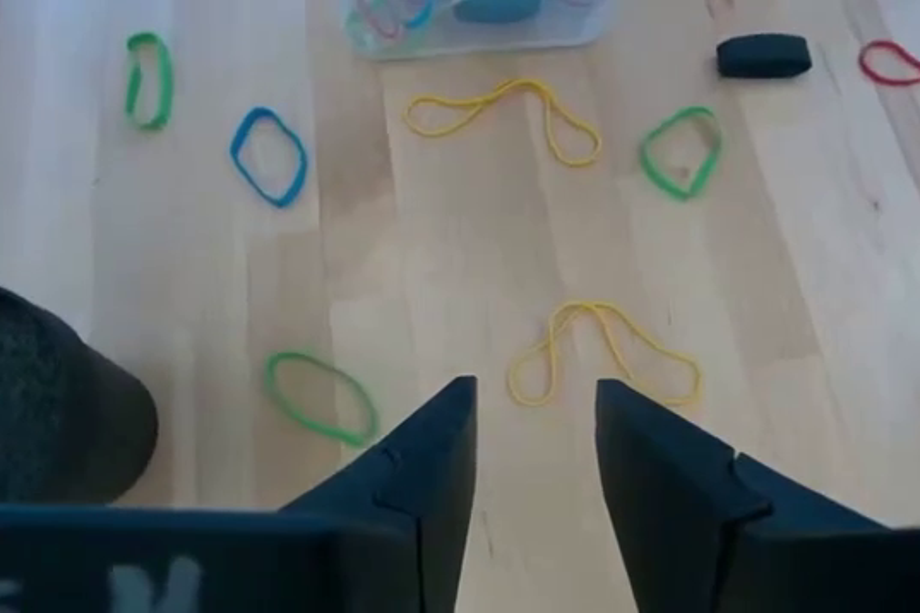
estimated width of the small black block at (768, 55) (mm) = 27
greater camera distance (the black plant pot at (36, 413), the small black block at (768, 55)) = small black block
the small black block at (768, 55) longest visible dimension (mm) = 58
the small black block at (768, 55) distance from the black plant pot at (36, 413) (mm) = 451
